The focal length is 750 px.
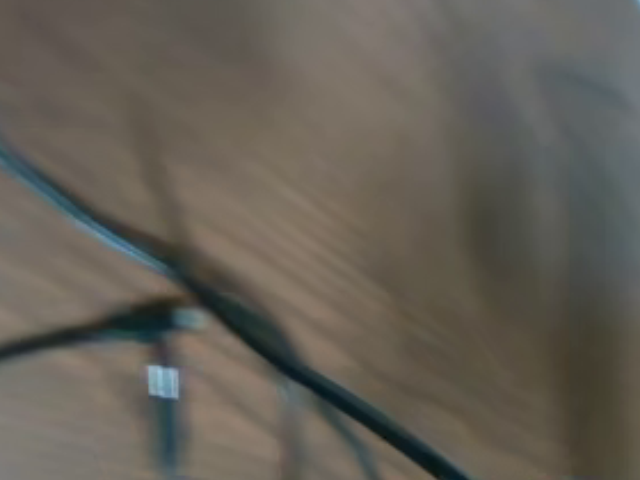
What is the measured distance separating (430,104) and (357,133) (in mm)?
49

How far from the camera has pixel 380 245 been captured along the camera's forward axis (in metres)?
0.346

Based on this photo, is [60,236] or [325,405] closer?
[60,236]

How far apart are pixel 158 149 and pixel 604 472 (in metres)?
0.382

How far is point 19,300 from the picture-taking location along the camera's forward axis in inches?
9.84

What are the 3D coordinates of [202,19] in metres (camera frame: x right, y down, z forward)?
(-0.043, -0.082, 0.284)

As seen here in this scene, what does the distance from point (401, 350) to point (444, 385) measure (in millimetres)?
39

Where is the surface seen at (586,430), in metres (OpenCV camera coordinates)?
(0.175, 0.126, 0.470)

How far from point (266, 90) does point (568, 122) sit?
0.701ft

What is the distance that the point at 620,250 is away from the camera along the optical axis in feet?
1.580

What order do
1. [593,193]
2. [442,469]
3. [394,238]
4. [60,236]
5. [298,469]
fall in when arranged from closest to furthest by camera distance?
[60,236], [298,469], [394,238], [442,469], [593,193]

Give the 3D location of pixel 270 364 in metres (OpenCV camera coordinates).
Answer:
(-0.020, 0.052, 0.313)

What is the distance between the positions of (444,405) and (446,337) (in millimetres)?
36

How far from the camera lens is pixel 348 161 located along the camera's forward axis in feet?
1.086

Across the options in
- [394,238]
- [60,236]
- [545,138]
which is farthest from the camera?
[545,138]

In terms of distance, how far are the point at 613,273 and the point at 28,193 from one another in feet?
1.212

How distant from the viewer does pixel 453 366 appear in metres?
0.384

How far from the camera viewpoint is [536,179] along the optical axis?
0.418 metres

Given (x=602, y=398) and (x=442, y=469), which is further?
(x=602, y=398)

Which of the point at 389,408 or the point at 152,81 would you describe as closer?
the point at 152,81

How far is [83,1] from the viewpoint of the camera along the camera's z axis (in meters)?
0.257

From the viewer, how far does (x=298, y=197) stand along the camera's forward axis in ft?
1.035

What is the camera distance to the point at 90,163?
26.1 centimetres
